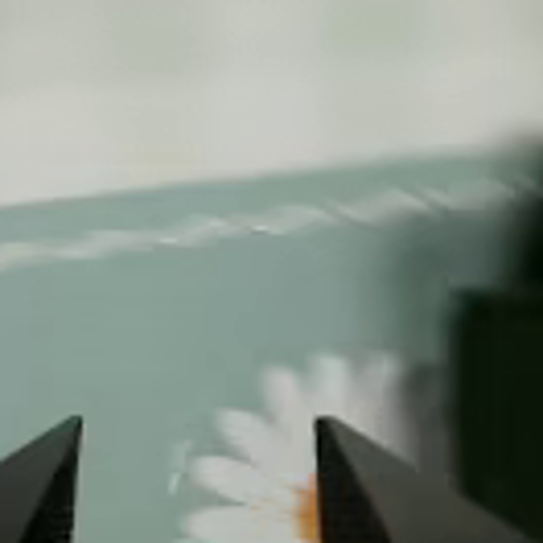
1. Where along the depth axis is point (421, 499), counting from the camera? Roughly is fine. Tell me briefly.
The estimated depth of point (421, 499) from the camera is 6in.
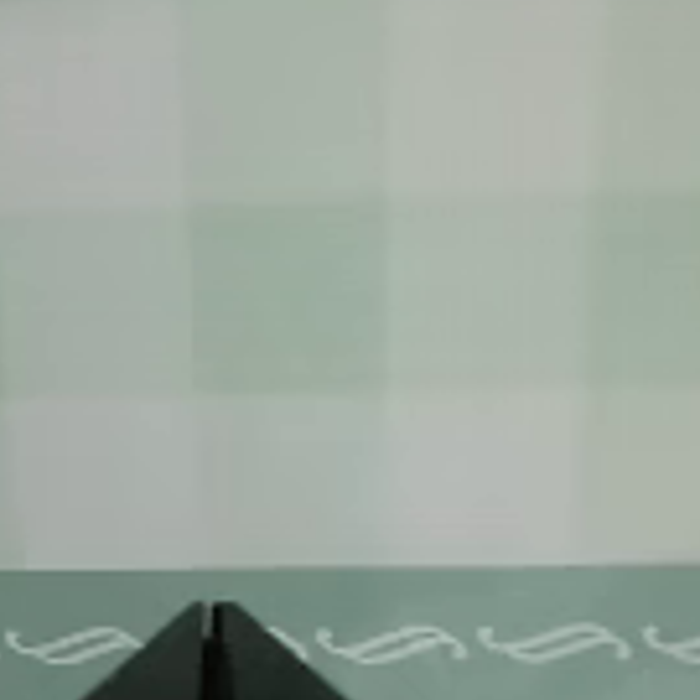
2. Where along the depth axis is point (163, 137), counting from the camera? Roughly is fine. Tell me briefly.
The estimated depth of point (163, 137) from the camera is 10in.
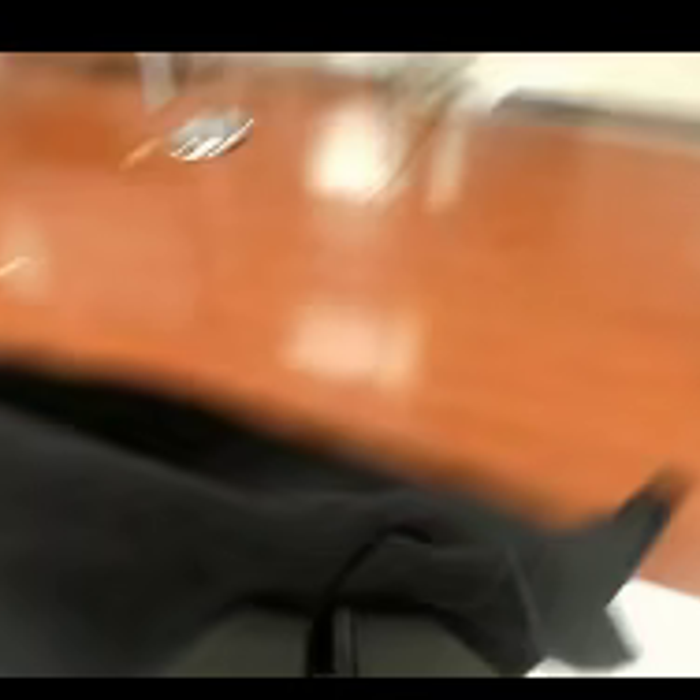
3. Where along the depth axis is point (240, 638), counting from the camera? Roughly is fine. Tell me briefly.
The estimated depth of point (240, 638) from the camera is 5in.
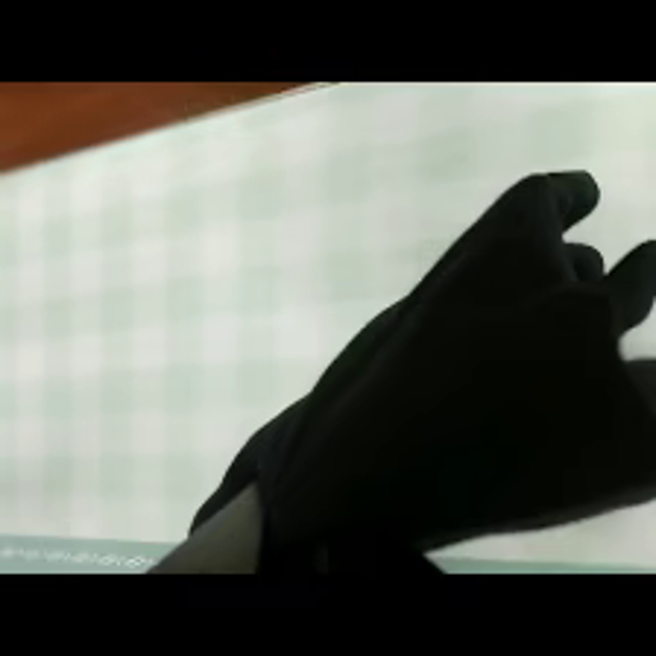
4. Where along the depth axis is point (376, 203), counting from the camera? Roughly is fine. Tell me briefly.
The estimated depth of point (376, 203) from the camera is 21in.
